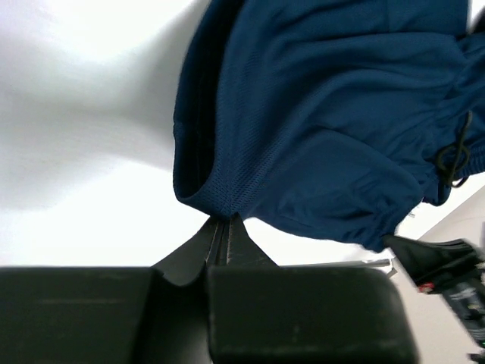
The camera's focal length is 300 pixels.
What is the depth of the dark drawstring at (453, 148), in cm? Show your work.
Real size ≈ 4.2 cm
Opposite edges: (441, 148), (469, 150)
Size in the image = √((469 − 441)² + (150 − 148)²) = 28 px
Distance = focal length × real size / size in the image = 300 × 4.2 / 28 = 45.0 cm
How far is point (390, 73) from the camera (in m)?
0.270
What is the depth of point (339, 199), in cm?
37.1
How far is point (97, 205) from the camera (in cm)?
23.2
